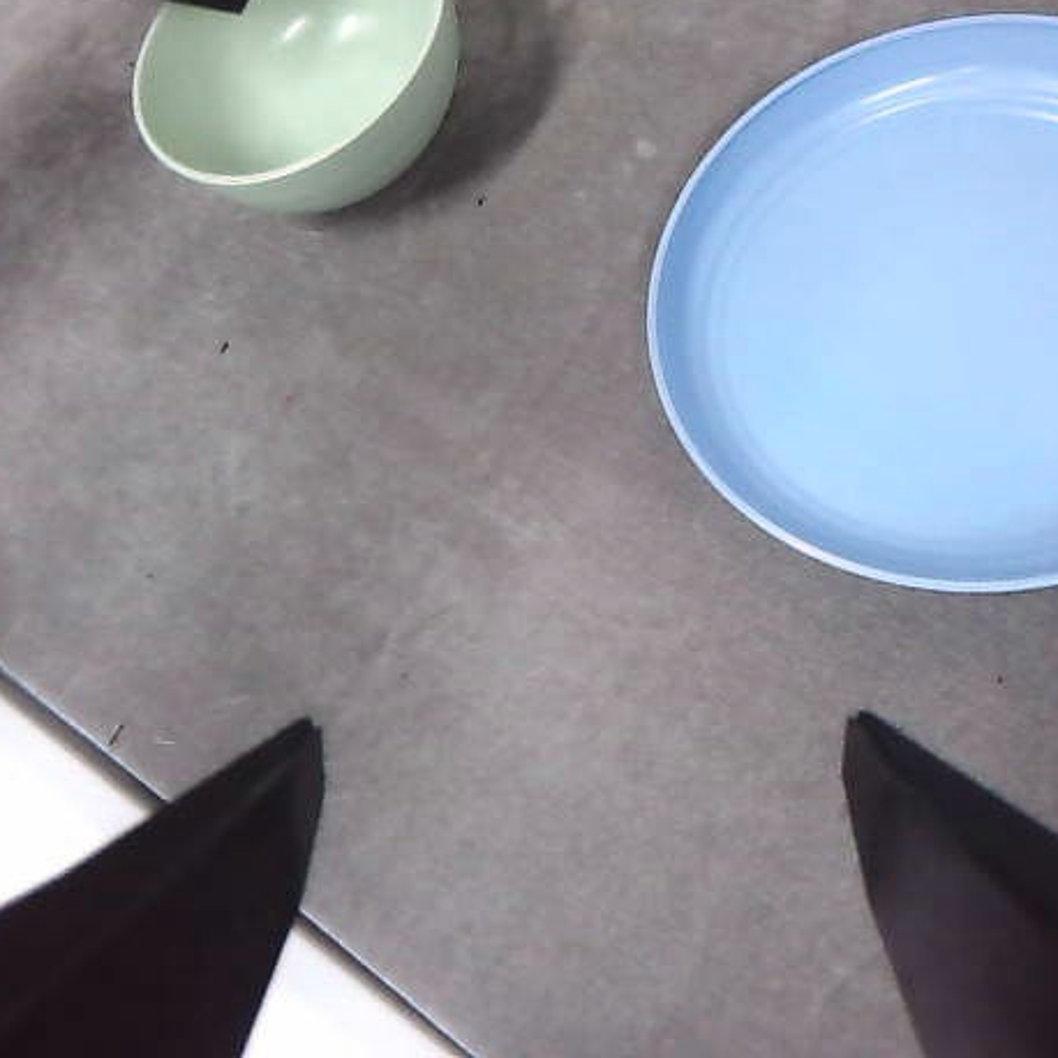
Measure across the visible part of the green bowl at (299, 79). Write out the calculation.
Actual size ≈ 12.5 cm
Opposite edges: (135, 82), (456, 82)
Size in pixels = 456 - 135 = 321 px
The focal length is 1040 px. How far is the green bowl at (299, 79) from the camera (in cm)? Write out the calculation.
Depth = focal length * actual size / size in pixels = 1040 * 12.5 / 321 = 40.5 cm
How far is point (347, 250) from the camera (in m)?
0.430
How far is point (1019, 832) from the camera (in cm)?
9.2
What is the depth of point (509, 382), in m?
0.387
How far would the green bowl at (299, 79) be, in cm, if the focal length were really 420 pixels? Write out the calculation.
Depth = focal length * actual size / size in pixels = 420 * 12.5 / 321 = 16.4 cm
